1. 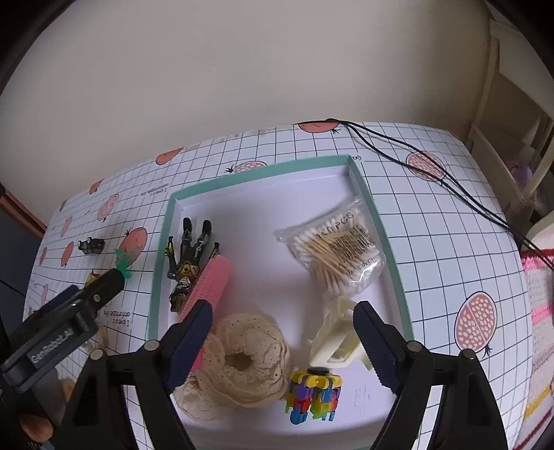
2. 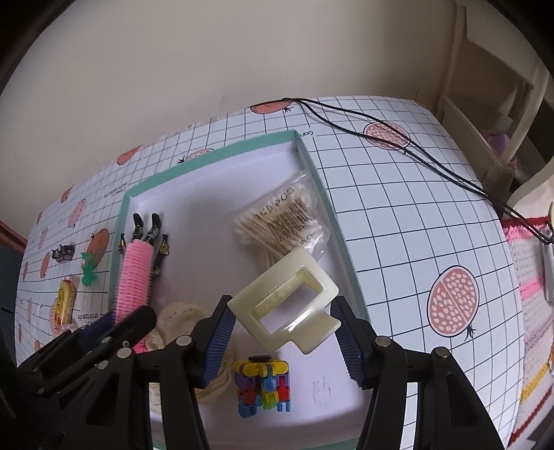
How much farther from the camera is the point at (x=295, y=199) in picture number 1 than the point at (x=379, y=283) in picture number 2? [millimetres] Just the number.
76
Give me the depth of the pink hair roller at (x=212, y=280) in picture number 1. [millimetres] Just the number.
178
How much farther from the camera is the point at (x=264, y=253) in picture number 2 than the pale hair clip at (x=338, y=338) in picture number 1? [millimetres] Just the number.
33
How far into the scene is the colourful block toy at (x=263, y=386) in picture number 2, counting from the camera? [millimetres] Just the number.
111
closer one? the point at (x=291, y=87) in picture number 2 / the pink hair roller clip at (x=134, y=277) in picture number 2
pink hair roller clip at (x=134, y=277) in picture number 2
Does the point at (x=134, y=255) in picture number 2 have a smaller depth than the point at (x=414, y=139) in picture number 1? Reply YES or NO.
YES
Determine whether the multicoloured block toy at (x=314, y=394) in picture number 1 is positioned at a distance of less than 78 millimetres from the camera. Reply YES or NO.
NO
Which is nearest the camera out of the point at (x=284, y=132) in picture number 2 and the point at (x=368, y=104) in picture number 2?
point at (x=284, y=132) in picture number 2
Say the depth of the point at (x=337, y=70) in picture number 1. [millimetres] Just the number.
261
